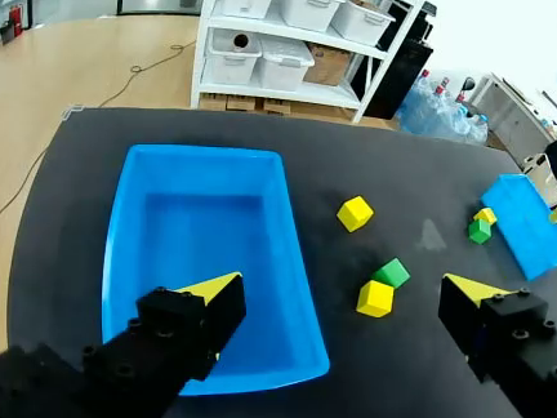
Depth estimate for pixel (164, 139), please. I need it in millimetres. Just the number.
364
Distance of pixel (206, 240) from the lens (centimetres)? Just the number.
29.6
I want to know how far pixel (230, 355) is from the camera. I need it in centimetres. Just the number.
23.3
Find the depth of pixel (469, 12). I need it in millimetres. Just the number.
1449
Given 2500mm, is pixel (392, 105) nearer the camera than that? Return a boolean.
true
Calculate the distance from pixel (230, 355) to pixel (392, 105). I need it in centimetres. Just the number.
201.9
